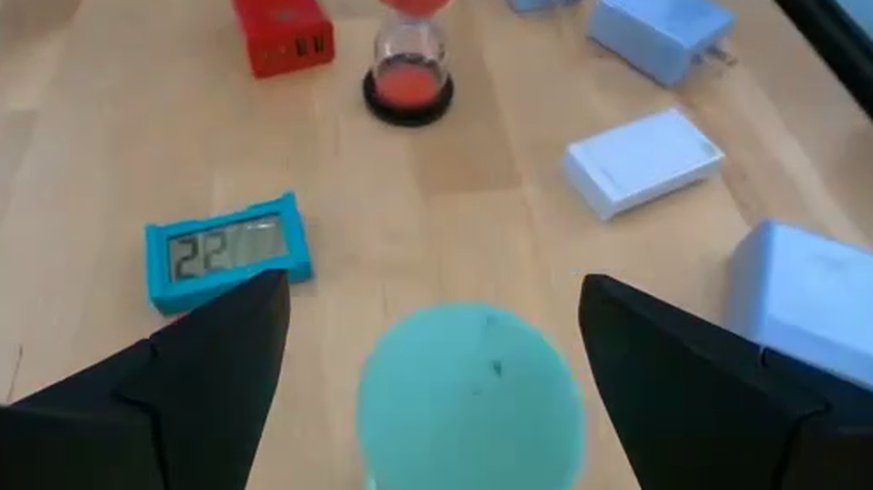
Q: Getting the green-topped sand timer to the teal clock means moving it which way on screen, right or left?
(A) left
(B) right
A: A
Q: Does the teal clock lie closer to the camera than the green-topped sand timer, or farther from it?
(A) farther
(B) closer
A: A
